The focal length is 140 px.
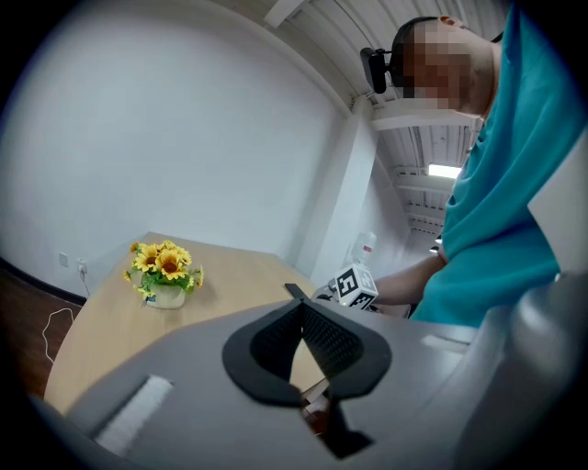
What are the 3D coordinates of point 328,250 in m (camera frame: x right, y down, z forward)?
(0.335, 0.175, 1.431)

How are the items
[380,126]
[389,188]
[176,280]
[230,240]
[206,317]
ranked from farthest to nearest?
1. [389,188]
2. [380,126]
3. [230,240]
4. [206,317]
5. [176,280]

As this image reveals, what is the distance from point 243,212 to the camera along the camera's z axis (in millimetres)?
1036

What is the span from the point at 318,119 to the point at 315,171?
0.55 metres

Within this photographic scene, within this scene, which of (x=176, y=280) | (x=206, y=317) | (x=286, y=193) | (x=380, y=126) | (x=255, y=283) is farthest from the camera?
(x=380, y=126)

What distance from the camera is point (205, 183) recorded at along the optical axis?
0.81m

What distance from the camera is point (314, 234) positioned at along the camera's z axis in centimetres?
143.8

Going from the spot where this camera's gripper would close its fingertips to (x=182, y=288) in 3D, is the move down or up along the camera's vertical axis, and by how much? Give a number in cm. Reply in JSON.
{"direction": "down", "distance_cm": 10.1}

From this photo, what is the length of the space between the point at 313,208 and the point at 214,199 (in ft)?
3.18

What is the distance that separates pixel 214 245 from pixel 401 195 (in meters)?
4.50

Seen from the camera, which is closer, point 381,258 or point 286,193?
point 286,193

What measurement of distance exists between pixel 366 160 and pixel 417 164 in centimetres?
172.6

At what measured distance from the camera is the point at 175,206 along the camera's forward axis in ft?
2.40

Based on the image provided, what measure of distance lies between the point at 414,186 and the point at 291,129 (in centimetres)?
297.9

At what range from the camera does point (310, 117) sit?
112.6 cm

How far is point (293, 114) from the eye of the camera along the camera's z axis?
3.334ft

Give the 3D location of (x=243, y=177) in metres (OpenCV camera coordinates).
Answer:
(-0.392, -0.418, 0.958)

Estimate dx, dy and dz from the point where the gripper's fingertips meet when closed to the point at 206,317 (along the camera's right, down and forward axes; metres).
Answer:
(-0.265, 0.185, 0.209)

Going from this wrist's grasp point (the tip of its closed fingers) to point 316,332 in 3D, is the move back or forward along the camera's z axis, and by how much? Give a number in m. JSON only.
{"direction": "back", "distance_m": 0.032}

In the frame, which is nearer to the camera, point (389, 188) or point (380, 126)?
point (380, 126)

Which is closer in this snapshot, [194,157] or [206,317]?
[206,317]

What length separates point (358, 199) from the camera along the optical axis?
1557 millimetres

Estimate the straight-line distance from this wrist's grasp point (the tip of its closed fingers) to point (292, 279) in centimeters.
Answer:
76.5

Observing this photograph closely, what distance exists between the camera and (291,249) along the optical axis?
4.701ft

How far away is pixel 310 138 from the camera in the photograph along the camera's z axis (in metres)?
1.20

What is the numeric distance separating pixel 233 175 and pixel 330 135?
1.15 metres

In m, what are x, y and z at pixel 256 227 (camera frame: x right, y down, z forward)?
(-0.333, -0.053, 1.135)
